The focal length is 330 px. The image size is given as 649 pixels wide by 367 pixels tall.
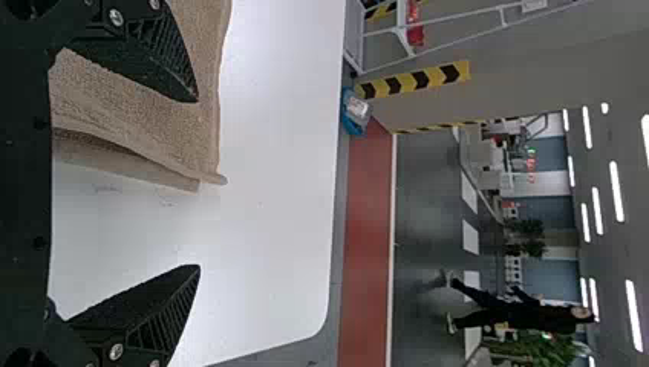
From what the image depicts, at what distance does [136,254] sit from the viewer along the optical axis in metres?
0.25

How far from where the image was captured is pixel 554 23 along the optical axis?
5.973 ft

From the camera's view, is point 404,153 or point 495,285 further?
point 495,285

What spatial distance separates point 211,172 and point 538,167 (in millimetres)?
13746

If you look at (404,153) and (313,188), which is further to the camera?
(404,153)

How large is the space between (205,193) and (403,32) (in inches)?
76.95

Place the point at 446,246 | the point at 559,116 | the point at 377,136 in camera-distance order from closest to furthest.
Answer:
1. the point at 377,136
2. the point at 446,246
3. the point at 559,116

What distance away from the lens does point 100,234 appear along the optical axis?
0.23 metres

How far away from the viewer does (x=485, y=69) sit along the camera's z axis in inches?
78.27

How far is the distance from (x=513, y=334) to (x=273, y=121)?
347.99 inches

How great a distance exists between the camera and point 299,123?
1.456 feet

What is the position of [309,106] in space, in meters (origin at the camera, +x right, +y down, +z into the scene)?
(-0.028, -0.107, 0.469)

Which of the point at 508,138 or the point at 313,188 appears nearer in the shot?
the point at 313,188

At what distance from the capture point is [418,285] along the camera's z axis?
3.60 metres

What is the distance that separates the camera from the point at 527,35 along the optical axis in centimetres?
188.6

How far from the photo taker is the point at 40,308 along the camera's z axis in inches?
3.94

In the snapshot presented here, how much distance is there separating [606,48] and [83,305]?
2.37 metres

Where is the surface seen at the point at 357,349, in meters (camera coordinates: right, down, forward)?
(0.194, 1.169, 2.309)

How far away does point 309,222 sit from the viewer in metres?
0.45

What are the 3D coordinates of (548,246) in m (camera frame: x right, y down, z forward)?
(8.025, 2.379, 12.069)

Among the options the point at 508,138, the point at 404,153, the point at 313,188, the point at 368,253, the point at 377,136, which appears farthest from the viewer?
the point at 508,138

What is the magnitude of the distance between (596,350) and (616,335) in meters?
2.42

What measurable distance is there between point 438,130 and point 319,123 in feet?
15.78
